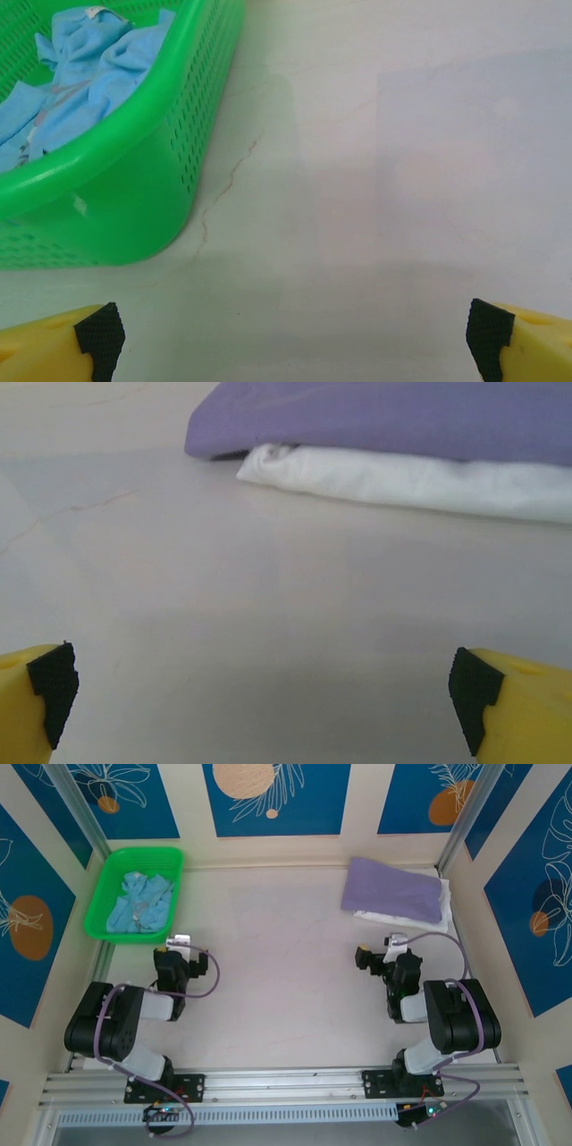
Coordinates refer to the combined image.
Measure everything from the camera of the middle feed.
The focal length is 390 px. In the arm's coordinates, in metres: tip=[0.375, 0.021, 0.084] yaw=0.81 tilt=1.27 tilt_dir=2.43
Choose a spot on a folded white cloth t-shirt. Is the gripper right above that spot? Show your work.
Folded white cloth t-shirt: pixel (386, 480)
Where the gripper would land: (287, 754)
Error right in the image ≈ 0.064 m
Error up in the image ≈ 0.131 m
Image right, in the arm's axes = (cos(yaw), sin(yaw)) = (cos(0.81), sin(0.81)) = (0.689, 0.724)
Image up, in the arm's axes = (-sin(yaw), cos(yaw)) = (-0.724, 0.689)
Move = error right × image right + error up × image up = 0.064 × (0.689, 0.724) + 0.131 × (-0.724, 0.689) = (-0.051, 0.137) m
Goal = tip + move = (0.375, 0.021) + (-0.051, 0.137) = (0.324, 0.158) m
Distance to move = √((-0.051)² + 0.137²) = 0.146 m
Lined up (within 0.02 m)? 0.146 ≥ 0.02, so no
